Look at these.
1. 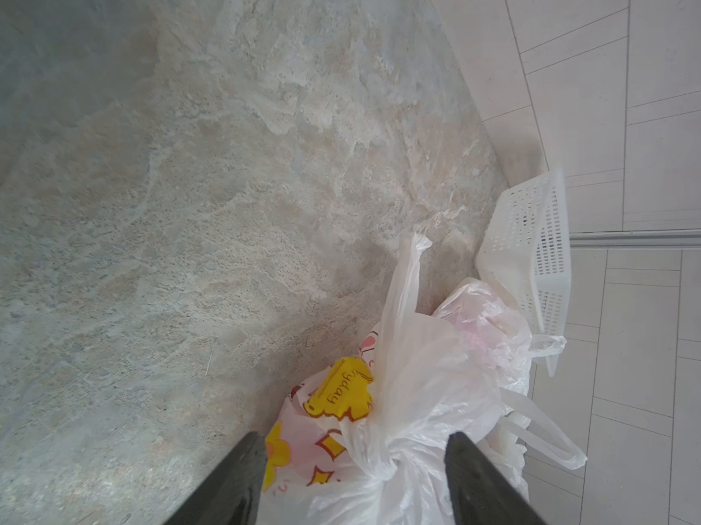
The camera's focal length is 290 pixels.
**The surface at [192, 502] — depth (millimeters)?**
62

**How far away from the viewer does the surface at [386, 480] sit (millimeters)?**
164

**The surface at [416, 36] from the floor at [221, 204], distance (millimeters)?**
318

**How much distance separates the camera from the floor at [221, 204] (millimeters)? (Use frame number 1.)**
206

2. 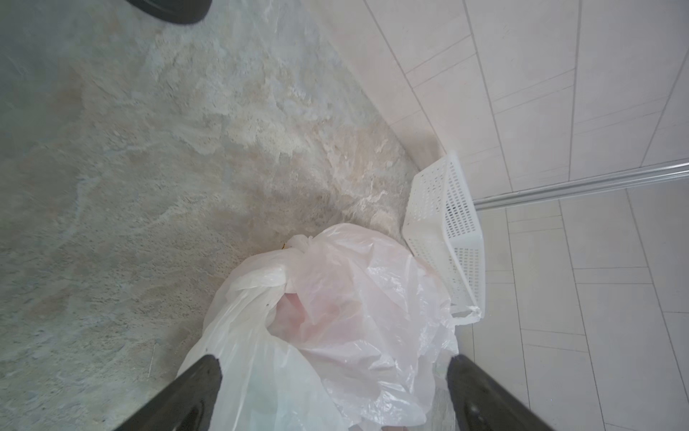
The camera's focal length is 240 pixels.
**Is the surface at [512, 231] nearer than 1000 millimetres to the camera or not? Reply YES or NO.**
YES

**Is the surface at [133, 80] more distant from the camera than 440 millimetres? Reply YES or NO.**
NO

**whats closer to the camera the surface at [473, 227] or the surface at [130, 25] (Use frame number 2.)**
surface at [130, 25]

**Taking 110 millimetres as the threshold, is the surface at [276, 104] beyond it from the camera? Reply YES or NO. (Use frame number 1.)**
YES

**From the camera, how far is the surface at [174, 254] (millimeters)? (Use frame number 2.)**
197

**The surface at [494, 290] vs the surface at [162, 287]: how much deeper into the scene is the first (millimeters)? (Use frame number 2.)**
565

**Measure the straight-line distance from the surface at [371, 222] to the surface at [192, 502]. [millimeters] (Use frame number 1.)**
277

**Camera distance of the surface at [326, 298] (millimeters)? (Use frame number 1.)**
277

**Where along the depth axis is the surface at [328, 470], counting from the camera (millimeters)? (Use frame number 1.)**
171

